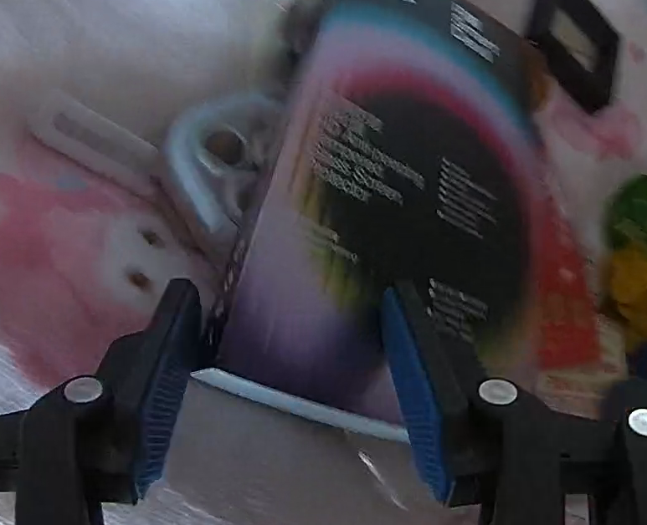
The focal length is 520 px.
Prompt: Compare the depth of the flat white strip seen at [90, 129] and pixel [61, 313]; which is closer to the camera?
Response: Pixel [61, 313]

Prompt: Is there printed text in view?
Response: Yes, there is.

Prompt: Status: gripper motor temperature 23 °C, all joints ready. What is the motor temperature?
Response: 23 °C

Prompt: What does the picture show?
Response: A gripper with blue-padded jaws is over a colorful, dark-centered item with white print, lying among other small objects on a shiny surface with pink cartoon designs.

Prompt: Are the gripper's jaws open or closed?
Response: Open.

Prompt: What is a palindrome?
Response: A palindrome is a word or phrase that reads the same forwards and backwards.

